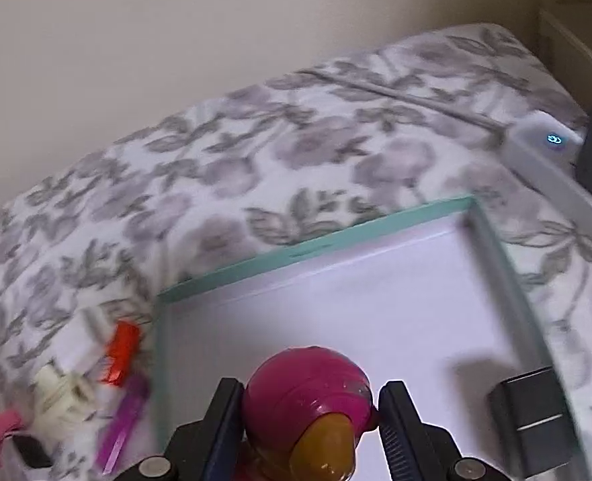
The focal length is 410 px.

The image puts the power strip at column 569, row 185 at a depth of 9.3 inches.
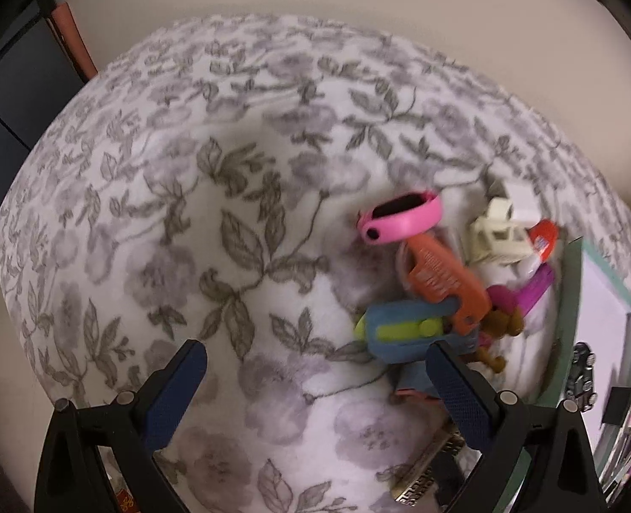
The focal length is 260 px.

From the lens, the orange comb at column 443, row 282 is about 5.5 inches away.
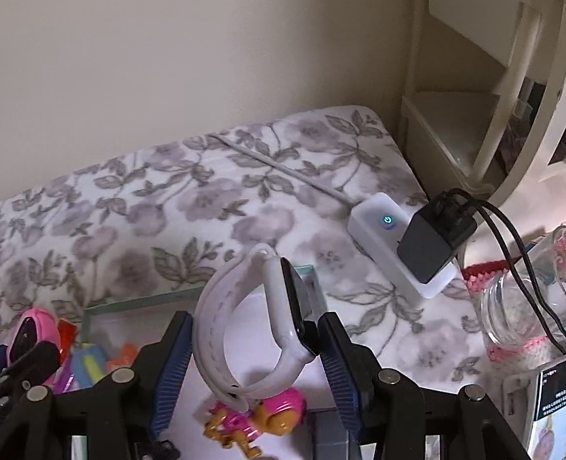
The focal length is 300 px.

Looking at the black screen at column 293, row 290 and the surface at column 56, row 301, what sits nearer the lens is the black screen at column 293, row 290.
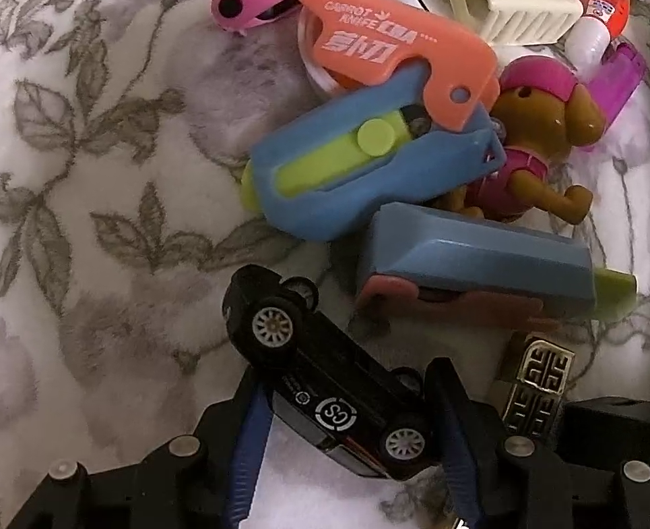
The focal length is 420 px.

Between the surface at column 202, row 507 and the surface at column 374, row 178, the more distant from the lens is the surface at column 374, row 178.
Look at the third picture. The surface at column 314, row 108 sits 17.6 inches from the camera.
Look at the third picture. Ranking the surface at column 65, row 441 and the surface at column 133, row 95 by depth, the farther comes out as the surface at column 133, row 95.
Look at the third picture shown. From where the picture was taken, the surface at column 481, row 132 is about 15.4 inches away.
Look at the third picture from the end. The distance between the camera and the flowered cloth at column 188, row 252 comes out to 7.4 inches.
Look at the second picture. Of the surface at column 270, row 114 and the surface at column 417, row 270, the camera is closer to the surface at column 417, row 270.
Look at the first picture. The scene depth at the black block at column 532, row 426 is 6.2 inches.
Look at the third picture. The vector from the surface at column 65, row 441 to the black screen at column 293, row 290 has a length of 3.6 inches.
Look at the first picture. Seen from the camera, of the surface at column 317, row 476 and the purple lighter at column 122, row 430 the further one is the purple lighter at column 122, row 430.
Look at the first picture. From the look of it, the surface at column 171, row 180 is 15.5 inches from the camera.
